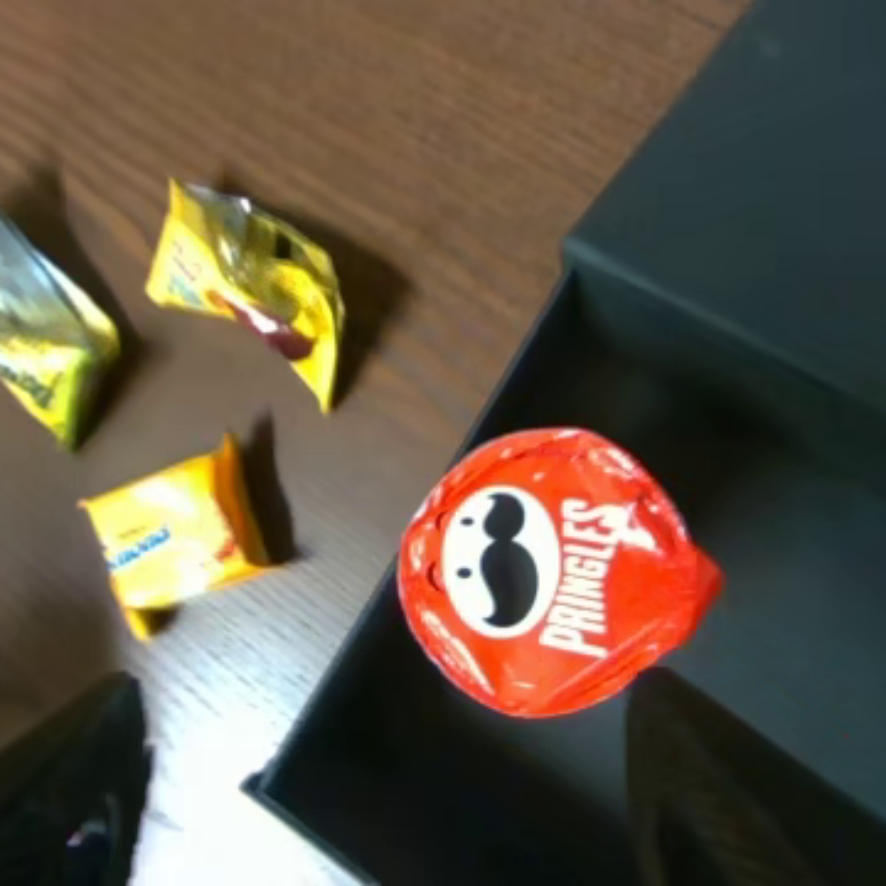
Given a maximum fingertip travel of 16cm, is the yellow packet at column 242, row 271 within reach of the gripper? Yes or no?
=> no
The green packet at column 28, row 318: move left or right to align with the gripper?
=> right
